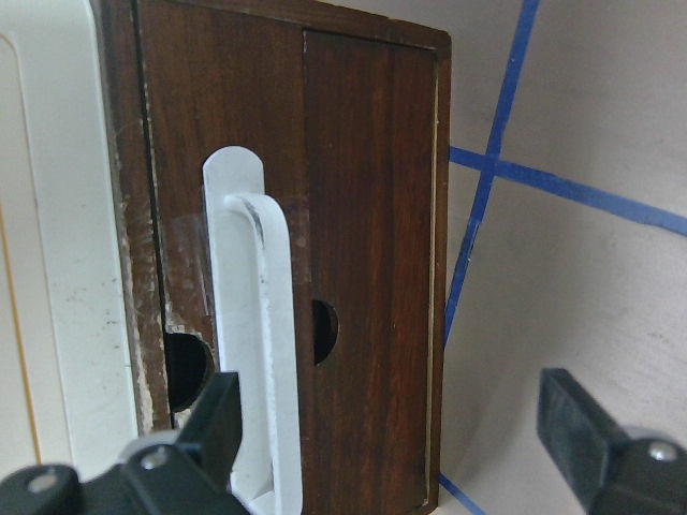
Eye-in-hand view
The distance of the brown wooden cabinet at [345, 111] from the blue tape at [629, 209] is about 6.0 inches.
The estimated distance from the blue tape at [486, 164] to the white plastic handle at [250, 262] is 6.3 inches.
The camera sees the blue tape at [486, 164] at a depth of 12.1 inches.
